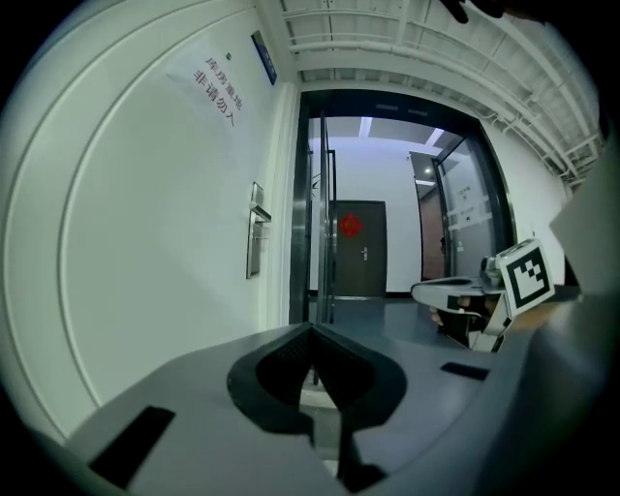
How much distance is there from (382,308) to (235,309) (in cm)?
290.0

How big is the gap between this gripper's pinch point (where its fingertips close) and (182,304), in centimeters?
27.4

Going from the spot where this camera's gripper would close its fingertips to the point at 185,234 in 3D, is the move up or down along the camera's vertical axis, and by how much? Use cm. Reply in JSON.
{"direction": "up", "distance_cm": 8.0}

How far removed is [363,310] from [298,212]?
244.2 cm

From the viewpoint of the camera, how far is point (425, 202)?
326.6 centimetres

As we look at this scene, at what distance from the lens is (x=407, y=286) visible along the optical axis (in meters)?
3.125

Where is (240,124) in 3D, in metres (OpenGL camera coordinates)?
(-0.213, 0.390, -0.352)

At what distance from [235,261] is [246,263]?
54 mm

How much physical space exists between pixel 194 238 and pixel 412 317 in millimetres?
2829

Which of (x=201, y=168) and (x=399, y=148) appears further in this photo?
(x=399, y=148)

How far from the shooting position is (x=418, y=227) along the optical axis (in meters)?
3.219

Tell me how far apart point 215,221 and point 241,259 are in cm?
14.9

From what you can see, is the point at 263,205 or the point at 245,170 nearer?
the point at 245,170

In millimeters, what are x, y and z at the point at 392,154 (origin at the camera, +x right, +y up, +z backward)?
(2423, 2720, -3455)

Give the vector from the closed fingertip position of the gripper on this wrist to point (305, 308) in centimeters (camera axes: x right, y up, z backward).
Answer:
(-2.7, -29.8, -70.7)

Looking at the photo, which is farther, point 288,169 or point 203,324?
point 288,169

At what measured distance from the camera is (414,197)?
329.6 centimetres

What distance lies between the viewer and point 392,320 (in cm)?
199.9

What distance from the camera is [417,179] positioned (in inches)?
131.72

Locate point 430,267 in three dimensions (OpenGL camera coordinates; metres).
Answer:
(3.124, -0.498, -3.105)

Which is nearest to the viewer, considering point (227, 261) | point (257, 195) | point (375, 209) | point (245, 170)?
point (227, 261)

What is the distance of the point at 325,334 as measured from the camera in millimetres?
88

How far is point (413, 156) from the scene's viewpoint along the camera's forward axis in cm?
341.1

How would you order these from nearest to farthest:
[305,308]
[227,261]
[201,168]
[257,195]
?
[201,168]
[227,261]
[257,195]
[305,308]

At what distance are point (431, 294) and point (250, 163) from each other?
58.5cm

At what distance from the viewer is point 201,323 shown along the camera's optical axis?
0.254 meters

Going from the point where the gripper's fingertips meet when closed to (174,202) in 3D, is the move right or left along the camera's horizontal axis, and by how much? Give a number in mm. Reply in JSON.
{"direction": "left", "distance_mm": 249}
